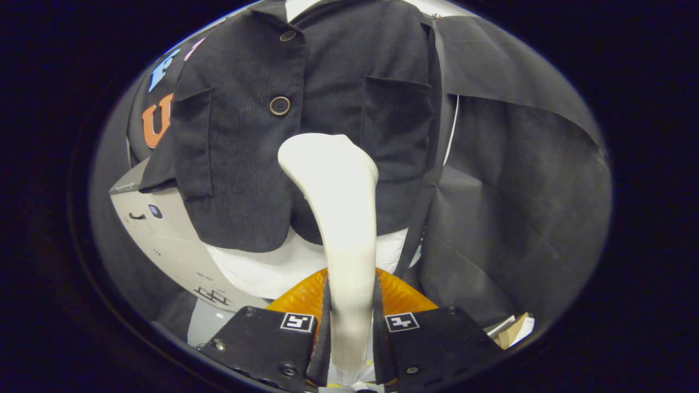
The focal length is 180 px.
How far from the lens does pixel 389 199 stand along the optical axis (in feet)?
0.738

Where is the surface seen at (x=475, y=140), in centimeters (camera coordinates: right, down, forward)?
(51.3, -29.0, 57.2)

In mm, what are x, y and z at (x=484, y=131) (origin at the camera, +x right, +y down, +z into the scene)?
(529, -316, 512)

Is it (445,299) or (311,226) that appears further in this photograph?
(445,299)

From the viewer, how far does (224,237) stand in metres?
0.182

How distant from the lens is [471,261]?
68.1 cm

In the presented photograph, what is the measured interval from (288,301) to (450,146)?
2.881ft

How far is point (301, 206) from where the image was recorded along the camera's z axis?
197 mm

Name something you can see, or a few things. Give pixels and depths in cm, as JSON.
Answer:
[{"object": "dark buttoned jacket", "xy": [306, 109], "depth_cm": 15.7}, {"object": "garment steamer", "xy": [341, 218], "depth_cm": 12.2}]

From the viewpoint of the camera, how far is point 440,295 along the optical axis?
834mm

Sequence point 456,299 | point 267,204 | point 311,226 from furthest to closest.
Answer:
point 456,299
point 311,226
point 267,204

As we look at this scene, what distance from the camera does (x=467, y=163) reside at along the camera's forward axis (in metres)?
0.649

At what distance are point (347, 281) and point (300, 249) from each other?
0.465ft

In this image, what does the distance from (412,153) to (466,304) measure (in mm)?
1025

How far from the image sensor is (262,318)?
55 mm

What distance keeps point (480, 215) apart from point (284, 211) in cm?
76.9

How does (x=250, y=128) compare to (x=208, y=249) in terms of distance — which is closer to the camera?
(x=250, y=128)

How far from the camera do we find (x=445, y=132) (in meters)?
0.677
